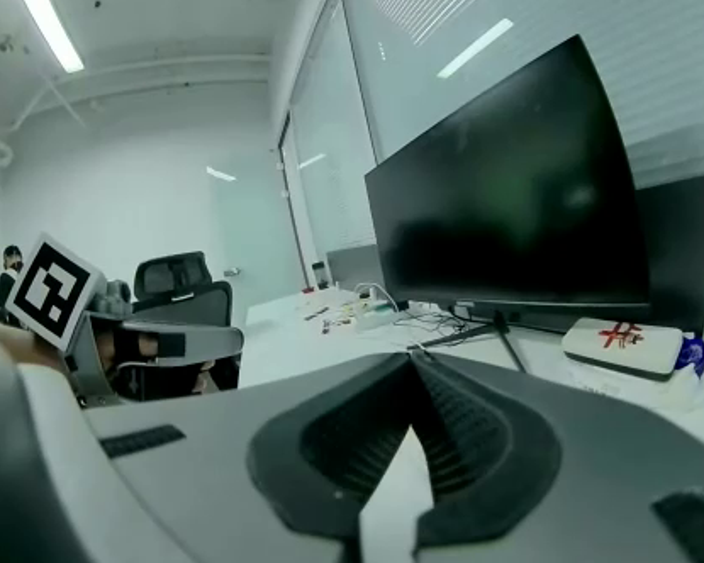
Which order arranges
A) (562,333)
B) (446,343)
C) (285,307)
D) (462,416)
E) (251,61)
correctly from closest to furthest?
1. (462,416)
2. (562,333)
3. (446,343)
4. (285,307)
5. (251,61)

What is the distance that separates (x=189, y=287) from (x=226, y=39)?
304.1 centimetres

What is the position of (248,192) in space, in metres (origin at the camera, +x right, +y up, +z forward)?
(-1.231, 0.982, 2.849)

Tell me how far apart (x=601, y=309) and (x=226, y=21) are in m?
3.645

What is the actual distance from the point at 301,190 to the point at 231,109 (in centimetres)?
168.4

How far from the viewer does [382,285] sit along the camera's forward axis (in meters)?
1.058

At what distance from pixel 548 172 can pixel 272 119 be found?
328.1 centimetres

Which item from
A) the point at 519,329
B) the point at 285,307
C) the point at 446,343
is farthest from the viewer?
the point at 285,307

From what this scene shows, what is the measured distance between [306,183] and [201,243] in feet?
5.387

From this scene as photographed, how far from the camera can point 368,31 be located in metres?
0.721

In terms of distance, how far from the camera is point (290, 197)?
2.874 meters

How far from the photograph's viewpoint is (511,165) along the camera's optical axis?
297 millimetres

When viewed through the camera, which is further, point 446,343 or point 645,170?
point 446,343

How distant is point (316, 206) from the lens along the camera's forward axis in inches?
70.70

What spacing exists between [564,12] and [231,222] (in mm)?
3177

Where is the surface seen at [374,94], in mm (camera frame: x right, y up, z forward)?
(58, 708, 816)

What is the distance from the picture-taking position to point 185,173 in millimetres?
2675

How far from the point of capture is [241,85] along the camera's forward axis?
8.791 ft

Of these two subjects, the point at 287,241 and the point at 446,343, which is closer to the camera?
the point at 446,343

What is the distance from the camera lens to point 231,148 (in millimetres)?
2756

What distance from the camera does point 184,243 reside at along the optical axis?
9.044ft

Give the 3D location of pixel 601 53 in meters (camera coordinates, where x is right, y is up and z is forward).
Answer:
(0.390, 0.355, 0.183)

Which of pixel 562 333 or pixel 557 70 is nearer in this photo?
pixel 557 70
